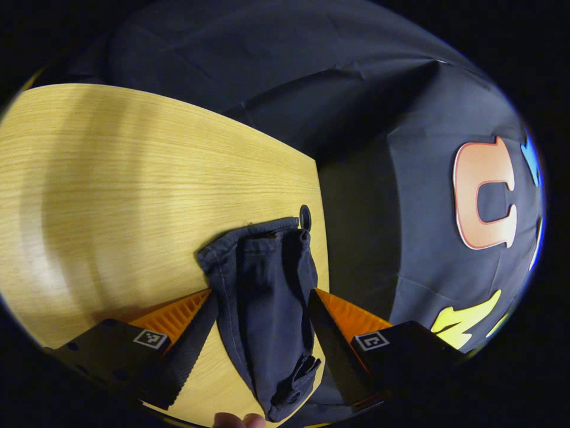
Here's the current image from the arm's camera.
the creased cloth seen at <258, 78> observed depth (metres) = 0.329
point <346, 85> z distance from camera (metres) = 0.343
point <364, 212> depth (from camera) (metres) = 0.406
